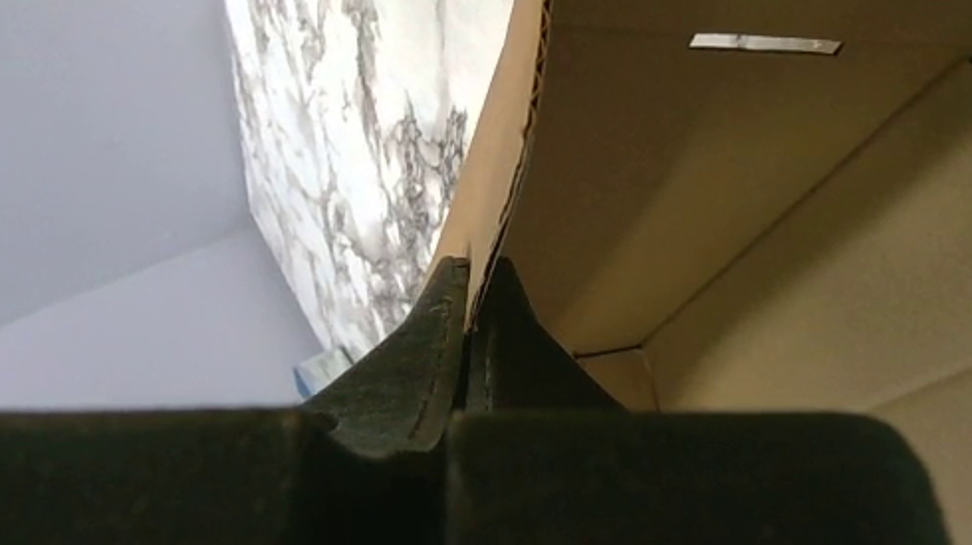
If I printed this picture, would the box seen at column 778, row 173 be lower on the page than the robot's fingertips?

No.

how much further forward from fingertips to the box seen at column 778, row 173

The box: 1.4 in.

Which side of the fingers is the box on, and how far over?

2.7 in to the right, roughly.

